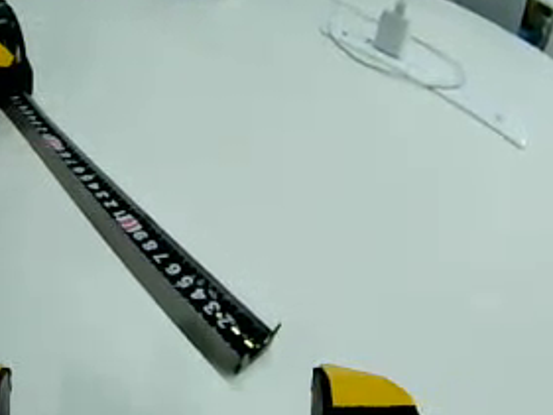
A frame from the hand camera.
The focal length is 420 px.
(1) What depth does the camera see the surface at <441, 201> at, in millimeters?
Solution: Depth: 318 mm.
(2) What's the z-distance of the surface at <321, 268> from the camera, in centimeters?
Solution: About 24.7 cm from the camera.
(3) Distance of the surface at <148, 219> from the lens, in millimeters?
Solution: Looks like 231 mm.
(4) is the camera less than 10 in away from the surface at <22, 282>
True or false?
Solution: True
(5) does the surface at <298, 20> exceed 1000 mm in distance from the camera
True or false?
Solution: False
